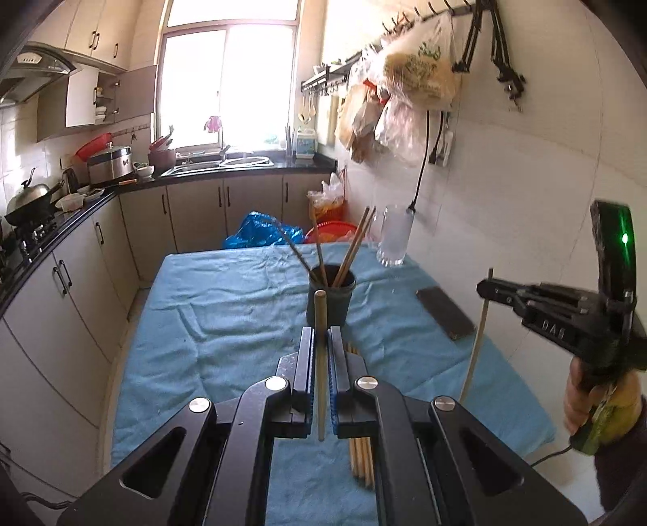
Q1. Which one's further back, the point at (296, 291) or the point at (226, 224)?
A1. the point at (226, 224)

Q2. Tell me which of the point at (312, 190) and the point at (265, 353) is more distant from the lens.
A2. the point at (312, 190)

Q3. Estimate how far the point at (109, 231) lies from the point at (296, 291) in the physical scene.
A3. 1.305 meters

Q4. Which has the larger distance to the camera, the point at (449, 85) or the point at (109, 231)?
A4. the point at (109, 231)

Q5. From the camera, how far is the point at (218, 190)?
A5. 1.371 meters

